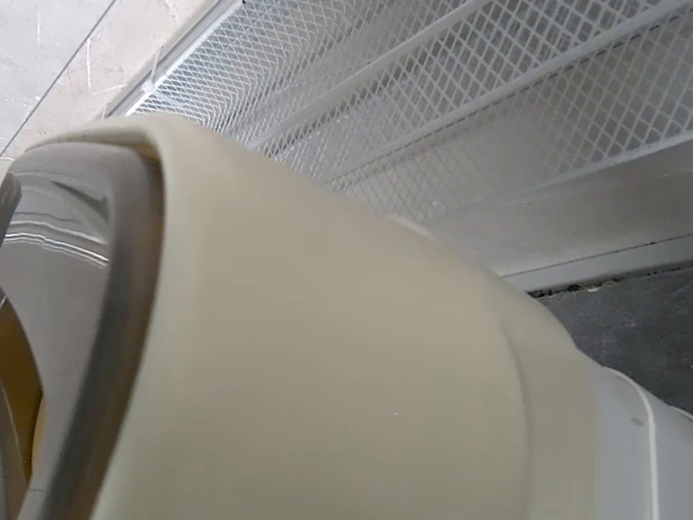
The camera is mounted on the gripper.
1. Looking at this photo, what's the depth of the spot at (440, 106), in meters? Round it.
It's about 0.28 m away.
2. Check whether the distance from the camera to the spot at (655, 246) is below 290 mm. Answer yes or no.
no
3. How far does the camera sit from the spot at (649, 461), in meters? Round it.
Close to 0.23 m.
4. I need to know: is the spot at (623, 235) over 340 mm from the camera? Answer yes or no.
yes
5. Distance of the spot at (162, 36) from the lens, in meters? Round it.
Depth: 0.40 m.
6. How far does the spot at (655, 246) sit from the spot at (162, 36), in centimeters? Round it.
Looks like 46 cm.
